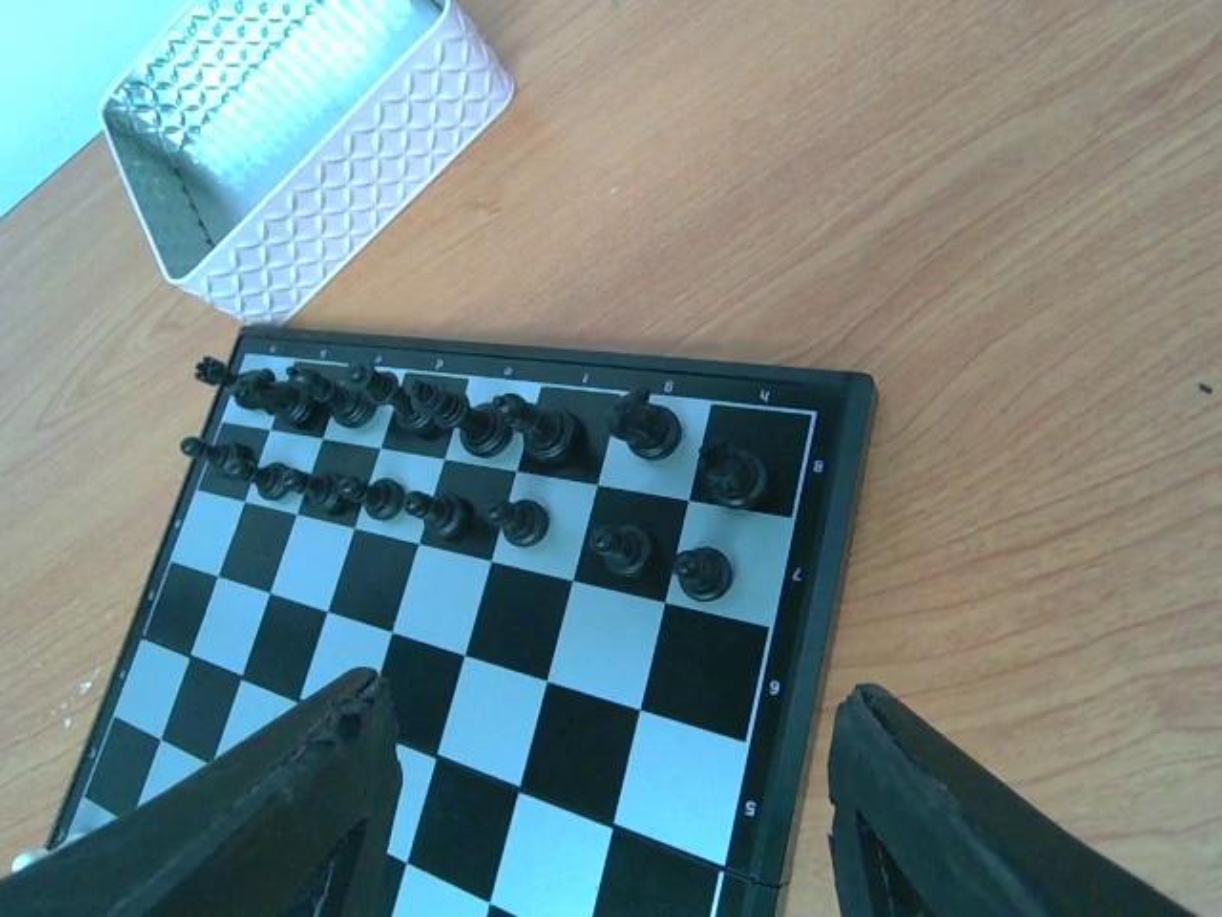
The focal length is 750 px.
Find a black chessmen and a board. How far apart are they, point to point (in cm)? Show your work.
Black chessmen: pixel (652, 430), depth ≈ 22.5 cm
Board: pixel (604, 726), depth ≈ 21.8 cm
Offset across the image ≈ 8.8 cm
Depth offset = 22.5 - 21.8 = 0.7 cm
Total distance = √(offset across the image² + depth offset²) = √(8.8² + 0.7²) = 8.8 cm
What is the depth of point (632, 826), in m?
0.206
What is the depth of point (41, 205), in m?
0.494
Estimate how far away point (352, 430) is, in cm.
29.4
